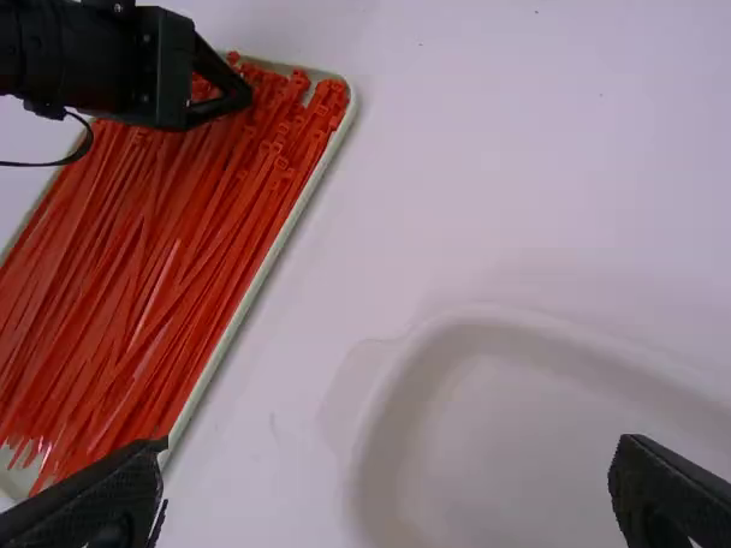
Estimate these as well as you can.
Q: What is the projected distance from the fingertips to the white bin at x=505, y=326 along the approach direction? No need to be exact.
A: 0.13 m
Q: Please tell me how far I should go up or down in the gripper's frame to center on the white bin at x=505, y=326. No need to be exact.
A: down 0.04 m
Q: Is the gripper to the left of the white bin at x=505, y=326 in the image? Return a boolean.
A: true
